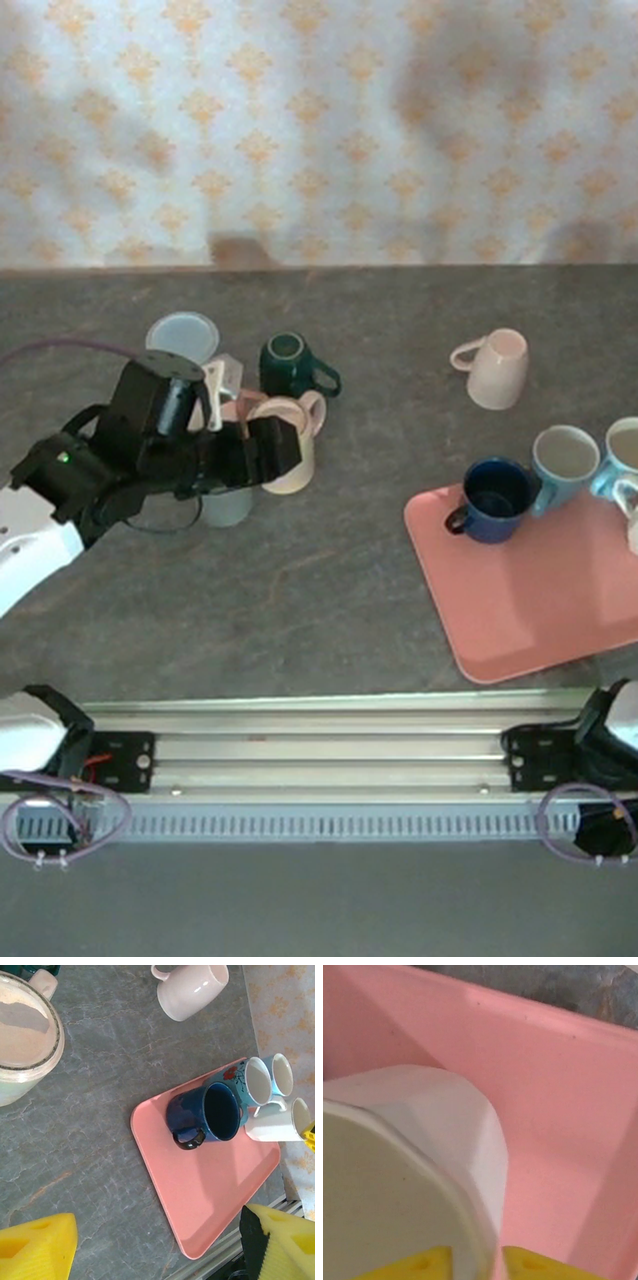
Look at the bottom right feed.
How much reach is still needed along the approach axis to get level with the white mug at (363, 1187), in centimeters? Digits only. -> 3.8
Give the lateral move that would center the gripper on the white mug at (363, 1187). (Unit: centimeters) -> left 4.1
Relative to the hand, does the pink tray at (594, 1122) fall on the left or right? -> right
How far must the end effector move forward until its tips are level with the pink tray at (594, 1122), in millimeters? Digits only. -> 93
